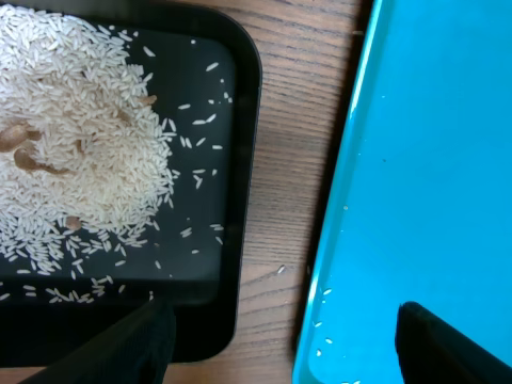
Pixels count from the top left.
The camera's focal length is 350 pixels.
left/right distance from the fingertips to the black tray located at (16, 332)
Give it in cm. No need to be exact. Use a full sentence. In the left-right direction, the black tray is displaced from the claw by 16cm to the left.
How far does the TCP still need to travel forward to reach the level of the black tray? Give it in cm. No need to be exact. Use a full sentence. For the fingertips to be even with the black tray, the arm must advance 7cm.
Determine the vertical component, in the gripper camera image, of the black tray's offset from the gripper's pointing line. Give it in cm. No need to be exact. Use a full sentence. To bring the jaws onto the black tray vertically in the wrist view, the gripper should travel 9cm down.
